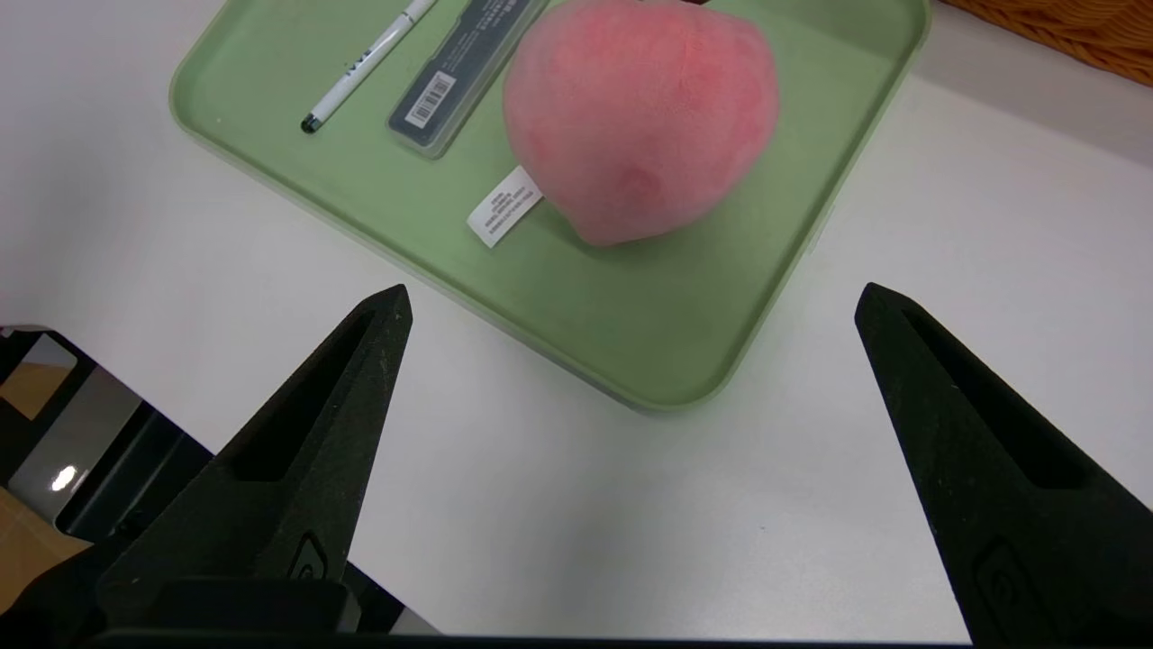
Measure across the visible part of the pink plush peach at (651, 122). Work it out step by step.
Real size ~ 12.0 cm
Endpoints: (506, 122), (775, 122)
Apparent size = 775 - 506 = 269 px
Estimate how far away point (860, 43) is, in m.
0.31
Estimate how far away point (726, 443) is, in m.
0.28
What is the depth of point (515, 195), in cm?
29.9
